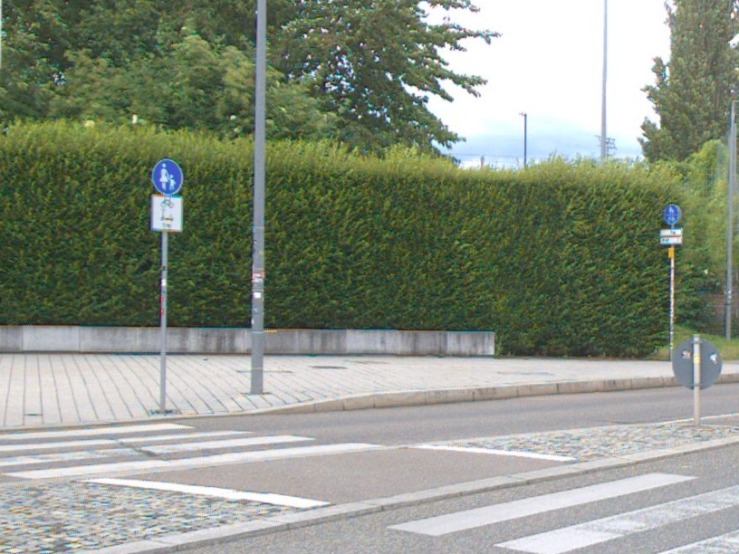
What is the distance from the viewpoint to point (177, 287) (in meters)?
28.8

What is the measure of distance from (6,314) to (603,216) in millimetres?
12058

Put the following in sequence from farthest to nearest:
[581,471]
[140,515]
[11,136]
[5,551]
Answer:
[11,136] → [581,471] → [140,515] → [5,551]

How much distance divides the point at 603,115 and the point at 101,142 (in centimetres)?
3658

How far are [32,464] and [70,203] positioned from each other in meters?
15.4

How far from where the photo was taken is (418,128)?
33641 millimetres

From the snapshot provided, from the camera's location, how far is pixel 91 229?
28386mm

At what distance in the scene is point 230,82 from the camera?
30.5 meters

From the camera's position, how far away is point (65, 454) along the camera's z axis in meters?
14.2

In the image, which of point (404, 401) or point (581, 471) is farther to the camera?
point (404, 401)

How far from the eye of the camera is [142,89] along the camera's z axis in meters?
31.8

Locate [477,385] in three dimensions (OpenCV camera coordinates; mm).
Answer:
(1610, 1547, 21905)

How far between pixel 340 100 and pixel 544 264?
8891mm

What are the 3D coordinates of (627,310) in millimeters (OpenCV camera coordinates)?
(5544, 691, 31201)

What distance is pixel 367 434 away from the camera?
16.3 metres

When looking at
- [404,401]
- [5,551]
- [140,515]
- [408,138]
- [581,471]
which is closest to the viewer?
[5,551]

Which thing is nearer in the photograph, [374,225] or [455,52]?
[374,225]

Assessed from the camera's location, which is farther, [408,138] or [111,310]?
[408,138]

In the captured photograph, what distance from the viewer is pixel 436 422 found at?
17.6 m

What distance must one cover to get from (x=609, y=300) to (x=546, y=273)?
1.57m

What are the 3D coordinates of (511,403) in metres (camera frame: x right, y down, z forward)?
(2.06, 1.74, 21.17)

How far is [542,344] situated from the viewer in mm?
31810

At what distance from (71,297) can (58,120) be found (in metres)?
4.66
